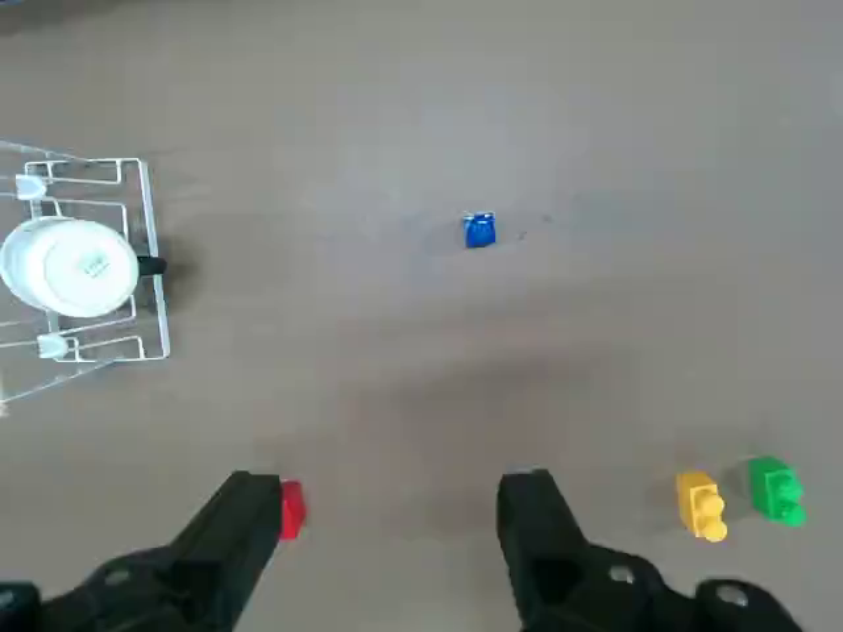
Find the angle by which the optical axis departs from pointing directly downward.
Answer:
9°
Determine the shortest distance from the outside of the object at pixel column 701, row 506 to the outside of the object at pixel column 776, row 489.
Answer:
0.049 meters
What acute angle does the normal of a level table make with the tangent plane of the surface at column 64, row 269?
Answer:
55°
